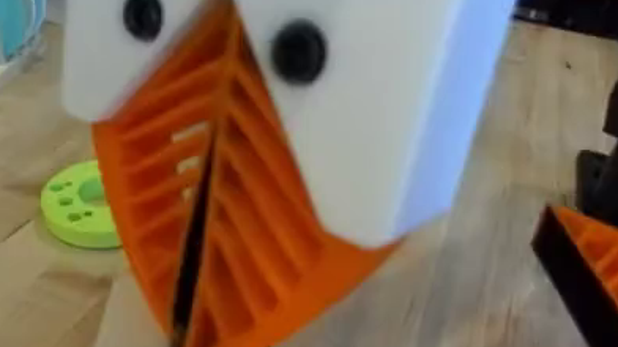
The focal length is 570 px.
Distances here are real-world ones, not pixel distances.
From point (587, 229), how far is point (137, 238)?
0.472ft

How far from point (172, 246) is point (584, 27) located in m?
1.758

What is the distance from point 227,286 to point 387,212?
5.1 cm

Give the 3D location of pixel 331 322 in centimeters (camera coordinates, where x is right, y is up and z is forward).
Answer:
(1.4, -9.6, 36.9)

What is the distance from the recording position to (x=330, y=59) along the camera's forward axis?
0.346 feet

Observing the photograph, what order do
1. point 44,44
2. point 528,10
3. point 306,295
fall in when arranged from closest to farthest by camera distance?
point 306,295 < point 44,44 < point 528,10

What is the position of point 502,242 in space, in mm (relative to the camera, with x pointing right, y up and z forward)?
(152, -55, 463)

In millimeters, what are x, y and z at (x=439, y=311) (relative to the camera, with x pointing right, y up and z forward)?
(87, -93, 390)

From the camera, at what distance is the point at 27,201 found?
426 millimetres

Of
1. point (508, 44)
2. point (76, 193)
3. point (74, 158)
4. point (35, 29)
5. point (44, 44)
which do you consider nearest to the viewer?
point (76, 193)

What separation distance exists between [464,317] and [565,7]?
155.2 cm

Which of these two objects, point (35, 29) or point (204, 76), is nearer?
point (204, 76)

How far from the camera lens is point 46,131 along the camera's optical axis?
507mm

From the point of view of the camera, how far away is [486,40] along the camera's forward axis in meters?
0.105

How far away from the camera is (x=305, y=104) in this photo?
11.0cm

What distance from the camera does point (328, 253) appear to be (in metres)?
0.119

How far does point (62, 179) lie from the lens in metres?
0.421

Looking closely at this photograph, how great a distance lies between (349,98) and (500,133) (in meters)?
0.544

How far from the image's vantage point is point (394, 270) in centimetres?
41.8

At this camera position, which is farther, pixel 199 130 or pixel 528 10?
pixel 528 10

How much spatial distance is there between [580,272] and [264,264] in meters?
0.110

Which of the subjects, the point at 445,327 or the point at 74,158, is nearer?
the point at 445,327

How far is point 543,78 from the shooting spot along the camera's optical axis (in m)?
0.747
